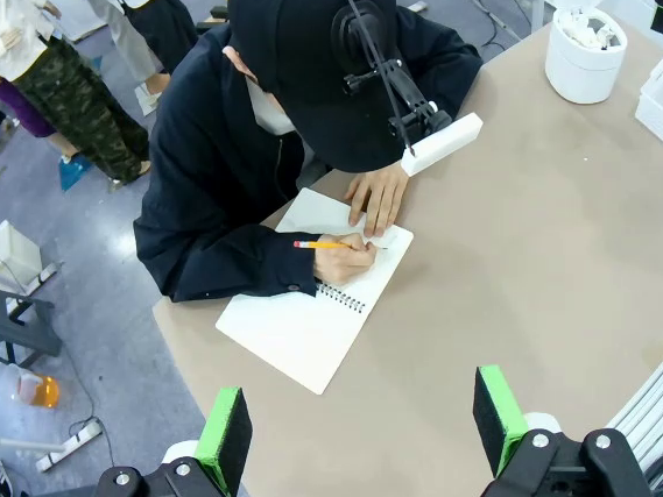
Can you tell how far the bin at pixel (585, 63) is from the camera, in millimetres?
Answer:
Approx. 570 mm
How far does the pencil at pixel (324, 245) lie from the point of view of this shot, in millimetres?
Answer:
Approx. 587 mm
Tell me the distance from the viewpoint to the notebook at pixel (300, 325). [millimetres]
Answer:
Approx. 624 mm
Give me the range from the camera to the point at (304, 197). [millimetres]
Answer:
Approx. 709 mm
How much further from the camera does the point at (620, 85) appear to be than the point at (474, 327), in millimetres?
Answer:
Approx. 90 mm
